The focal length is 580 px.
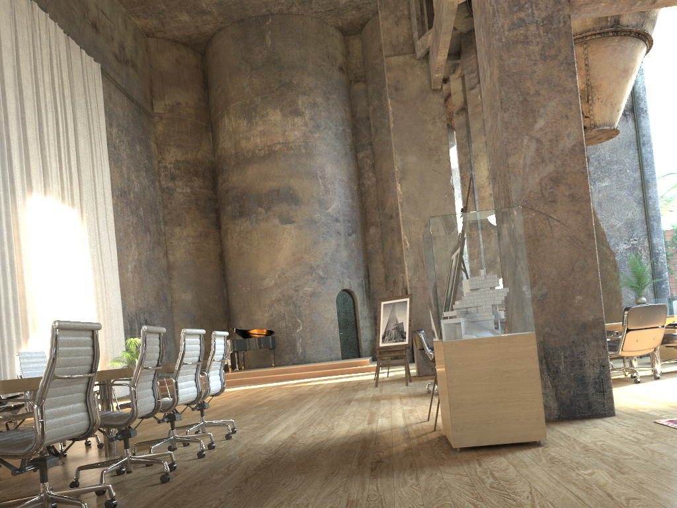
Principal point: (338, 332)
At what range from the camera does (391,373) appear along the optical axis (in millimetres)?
13962

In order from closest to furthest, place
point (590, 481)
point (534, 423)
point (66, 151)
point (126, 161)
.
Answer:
point (590, 481)
point (534, 423)
point (66, 151)
point (126, 161)

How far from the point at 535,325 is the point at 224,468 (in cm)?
263

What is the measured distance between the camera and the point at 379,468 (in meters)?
3.52

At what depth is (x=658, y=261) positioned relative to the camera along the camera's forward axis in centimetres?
2584

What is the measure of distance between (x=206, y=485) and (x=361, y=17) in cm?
1949

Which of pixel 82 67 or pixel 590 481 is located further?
pixel 82 67

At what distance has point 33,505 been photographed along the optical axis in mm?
2877

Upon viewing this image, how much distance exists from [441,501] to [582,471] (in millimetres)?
815

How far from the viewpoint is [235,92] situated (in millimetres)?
18914

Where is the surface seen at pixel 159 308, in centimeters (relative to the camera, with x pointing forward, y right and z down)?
(1781, -550, -74)

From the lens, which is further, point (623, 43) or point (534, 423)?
point (623, 43)

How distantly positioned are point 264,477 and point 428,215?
894cm

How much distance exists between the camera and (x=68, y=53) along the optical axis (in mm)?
13540

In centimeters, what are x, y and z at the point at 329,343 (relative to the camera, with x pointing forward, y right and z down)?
(1848, -28, 35)

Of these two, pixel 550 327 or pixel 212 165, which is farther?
pixel 212 165

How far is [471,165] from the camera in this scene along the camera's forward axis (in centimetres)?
1250

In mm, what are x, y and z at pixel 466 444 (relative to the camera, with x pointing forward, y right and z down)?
(3749, 826, 720)

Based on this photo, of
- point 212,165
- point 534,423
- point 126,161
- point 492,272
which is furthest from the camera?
point 492,272

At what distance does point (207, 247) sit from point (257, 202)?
2550 millimetres

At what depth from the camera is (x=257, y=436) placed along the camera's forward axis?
5.42 metres

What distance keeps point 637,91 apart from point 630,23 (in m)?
20.7

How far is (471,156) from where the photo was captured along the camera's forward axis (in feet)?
41.1
